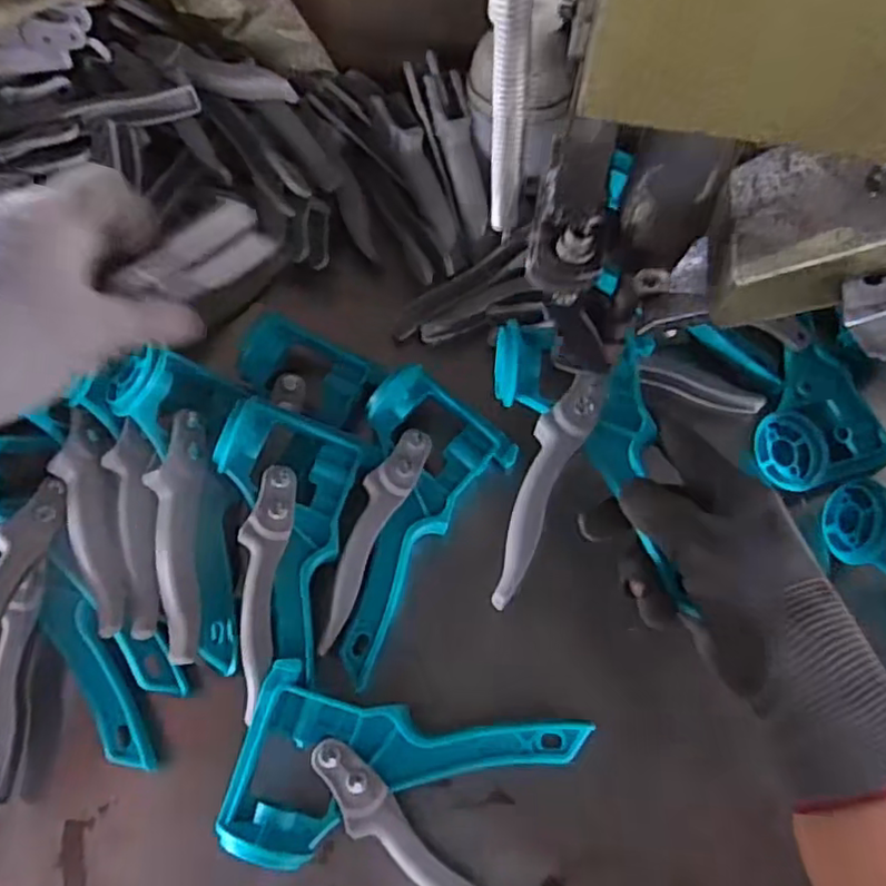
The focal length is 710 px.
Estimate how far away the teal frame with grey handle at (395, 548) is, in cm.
38.7
